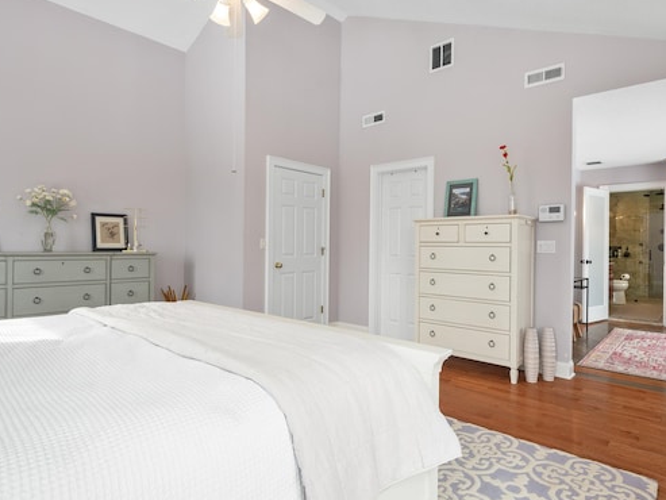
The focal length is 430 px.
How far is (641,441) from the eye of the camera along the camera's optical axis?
7.53 ft

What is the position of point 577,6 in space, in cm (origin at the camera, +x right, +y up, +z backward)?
(174, 173, -287)

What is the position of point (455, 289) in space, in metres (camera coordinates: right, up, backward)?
(1.06, -0.34, -3.58)

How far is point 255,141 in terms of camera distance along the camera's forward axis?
173 inches

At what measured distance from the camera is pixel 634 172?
609 cm

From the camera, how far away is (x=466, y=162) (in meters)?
4.04

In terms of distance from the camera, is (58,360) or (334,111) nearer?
(58,360)

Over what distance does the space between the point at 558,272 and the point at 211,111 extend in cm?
383

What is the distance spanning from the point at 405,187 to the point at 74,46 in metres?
3.52

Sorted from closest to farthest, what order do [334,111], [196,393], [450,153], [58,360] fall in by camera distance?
[196,393] → [58,360] → [450,153] → [334,111]

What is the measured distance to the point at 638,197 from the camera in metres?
8.25

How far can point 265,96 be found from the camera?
4.47 m

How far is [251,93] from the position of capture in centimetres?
435

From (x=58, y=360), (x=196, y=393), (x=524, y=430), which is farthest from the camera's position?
(x=524, y=430)

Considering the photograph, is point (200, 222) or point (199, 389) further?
point (200, 222)

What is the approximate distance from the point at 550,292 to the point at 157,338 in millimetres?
3130

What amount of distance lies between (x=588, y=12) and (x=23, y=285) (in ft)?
15.7

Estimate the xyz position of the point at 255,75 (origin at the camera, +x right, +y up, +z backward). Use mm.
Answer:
(-765, 1771, -4379)

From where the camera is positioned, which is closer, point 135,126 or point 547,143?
point 547,143

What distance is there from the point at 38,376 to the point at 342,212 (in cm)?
415

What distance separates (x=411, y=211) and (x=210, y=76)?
8.62 feet

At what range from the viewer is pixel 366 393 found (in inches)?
49.9

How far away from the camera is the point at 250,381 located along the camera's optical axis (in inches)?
45.1
